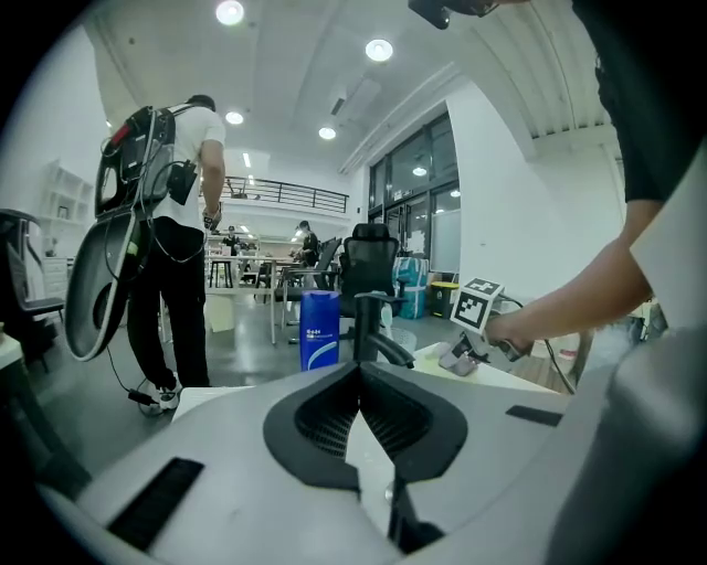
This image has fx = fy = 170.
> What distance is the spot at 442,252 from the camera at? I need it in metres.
Measured from the camera, the spot at 442,252 is 3.06 m away.
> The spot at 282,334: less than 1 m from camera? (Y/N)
N
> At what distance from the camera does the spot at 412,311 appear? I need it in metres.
In camera coordinates, the spot at 412,311 has a depth of 2.27 m.
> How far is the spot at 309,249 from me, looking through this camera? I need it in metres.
The picture puts the spot at 309,249 at a depth of 2.73 m.
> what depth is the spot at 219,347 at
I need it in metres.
The camera is separated from the spot at 219,347 by 1.09 m.
